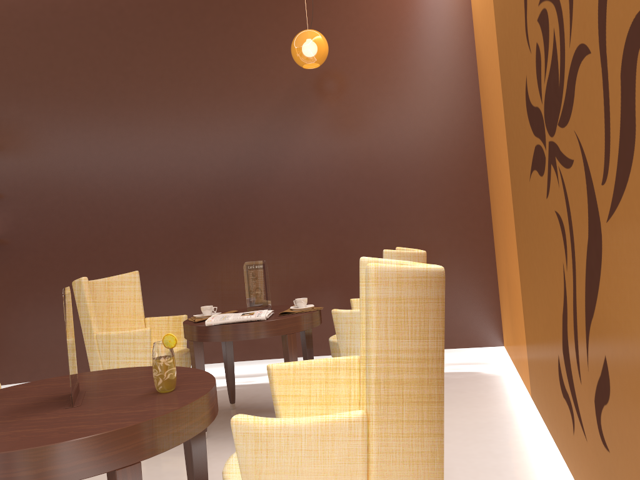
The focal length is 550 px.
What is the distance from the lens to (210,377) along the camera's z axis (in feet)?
5.87

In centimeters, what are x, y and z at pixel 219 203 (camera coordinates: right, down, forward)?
(-92, -33, 505)

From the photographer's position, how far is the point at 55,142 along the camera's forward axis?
5.05 metres

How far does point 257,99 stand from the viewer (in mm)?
5018

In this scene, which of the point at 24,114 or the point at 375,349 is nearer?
the point at 375,349

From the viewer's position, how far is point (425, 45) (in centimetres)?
475

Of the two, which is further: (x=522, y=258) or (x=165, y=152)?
(x=165, y=152)

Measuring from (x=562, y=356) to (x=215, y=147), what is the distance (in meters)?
3.73

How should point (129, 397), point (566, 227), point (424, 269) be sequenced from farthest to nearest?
1. point (566, 227)
2. point (129, 397)
3. point (424, 269)

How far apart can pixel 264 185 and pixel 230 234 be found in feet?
1.77

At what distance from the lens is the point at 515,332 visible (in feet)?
11.9

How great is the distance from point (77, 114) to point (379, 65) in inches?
109

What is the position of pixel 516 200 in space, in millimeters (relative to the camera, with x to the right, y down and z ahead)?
(1060, -214, 2990)

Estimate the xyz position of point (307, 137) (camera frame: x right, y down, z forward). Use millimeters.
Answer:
(-115, -919, 4953)

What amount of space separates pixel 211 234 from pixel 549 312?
3.39 metres

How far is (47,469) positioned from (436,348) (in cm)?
95

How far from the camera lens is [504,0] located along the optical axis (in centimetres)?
273

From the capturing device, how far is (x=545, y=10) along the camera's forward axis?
1829mm

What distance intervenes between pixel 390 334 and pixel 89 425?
77cm

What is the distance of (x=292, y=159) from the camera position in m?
4.98

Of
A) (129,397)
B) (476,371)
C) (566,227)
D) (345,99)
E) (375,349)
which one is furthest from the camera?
(345,99)

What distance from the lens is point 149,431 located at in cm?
137

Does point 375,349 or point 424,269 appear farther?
point 424,269
